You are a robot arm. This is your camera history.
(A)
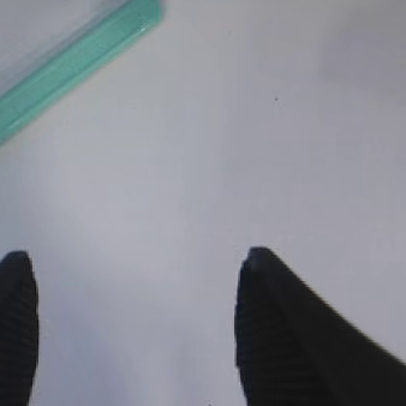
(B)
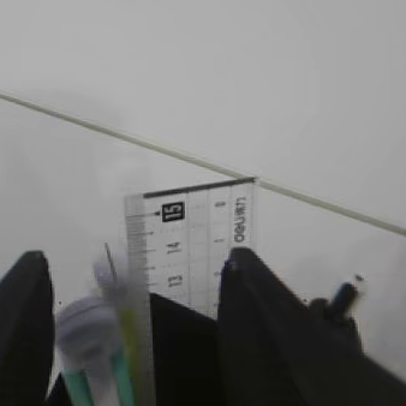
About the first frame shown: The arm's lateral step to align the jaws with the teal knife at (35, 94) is 1.5 in to the left.
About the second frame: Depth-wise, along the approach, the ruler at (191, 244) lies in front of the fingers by 0.5 in.
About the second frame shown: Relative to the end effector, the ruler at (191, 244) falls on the right.
